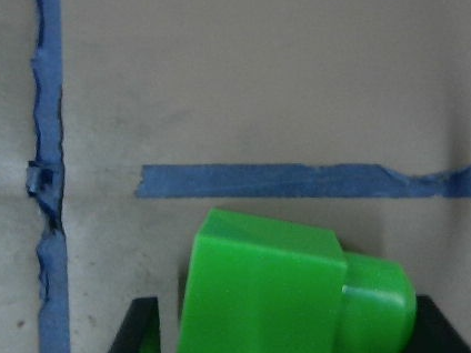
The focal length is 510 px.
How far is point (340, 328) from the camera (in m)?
0.129
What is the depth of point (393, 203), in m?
0.153
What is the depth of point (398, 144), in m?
0.152
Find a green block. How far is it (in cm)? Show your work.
Pixel: (279, 303)
Opposite edges: (185, 302), (409, 335)
Apparent span = sqrt((409 - 185)^2 + (335 - 302)^2) = 226 px
Actual span: about 5.7 cm
Depth = focal length * actual span / apparent span = 510 * 5.7 / 226 = 12.9 cm
